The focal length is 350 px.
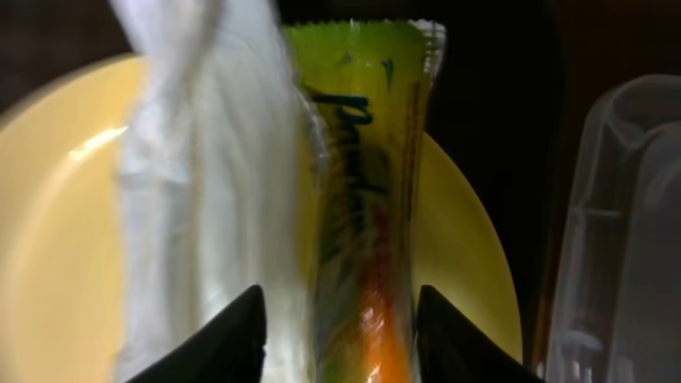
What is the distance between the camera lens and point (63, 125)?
0.11m

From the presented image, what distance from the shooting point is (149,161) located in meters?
0.11

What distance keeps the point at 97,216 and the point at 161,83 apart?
0.05 meters

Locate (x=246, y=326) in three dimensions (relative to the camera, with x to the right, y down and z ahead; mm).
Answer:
(-20, 30, 76)

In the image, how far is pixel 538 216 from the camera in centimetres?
12.2

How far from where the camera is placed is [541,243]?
0.12m

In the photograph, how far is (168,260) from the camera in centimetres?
11.3

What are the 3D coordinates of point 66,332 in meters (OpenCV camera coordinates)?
(-0.095, 0.050, 0.120)

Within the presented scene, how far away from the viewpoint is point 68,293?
0.393 ft

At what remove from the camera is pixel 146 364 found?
0.395 ft

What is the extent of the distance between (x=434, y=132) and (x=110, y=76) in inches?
4.14

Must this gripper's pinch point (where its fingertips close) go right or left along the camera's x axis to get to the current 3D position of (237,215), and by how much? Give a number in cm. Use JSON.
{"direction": "left", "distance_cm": 3.0}

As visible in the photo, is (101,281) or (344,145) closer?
(344,145)

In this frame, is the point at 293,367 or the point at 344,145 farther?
the point at 293,367

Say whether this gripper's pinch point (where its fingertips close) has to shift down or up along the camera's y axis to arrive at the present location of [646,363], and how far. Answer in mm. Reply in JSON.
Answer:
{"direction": "down", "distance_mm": 25}

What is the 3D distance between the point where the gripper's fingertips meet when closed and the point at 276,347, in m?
0.03

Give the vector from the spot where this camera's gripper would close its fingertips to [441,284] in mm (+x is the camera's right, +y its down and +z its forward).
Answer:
(32, -5, 12)

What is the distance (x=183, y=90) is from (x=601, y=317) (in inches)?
6.26

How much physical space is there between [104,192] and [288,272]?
0.07 m

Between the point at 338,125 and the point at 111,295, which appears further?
the point at 111,295

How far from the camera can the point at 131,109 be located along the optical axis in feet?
0.36

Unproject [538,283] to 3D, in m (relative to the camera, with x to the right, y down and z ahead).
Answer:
(0.072, 0.033, 0.122)

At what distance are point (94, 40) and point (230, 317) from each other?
0.11 metres

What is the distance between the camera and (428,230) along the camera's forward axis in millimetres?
105

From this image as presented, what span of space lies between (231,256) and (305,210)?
0.03 meters
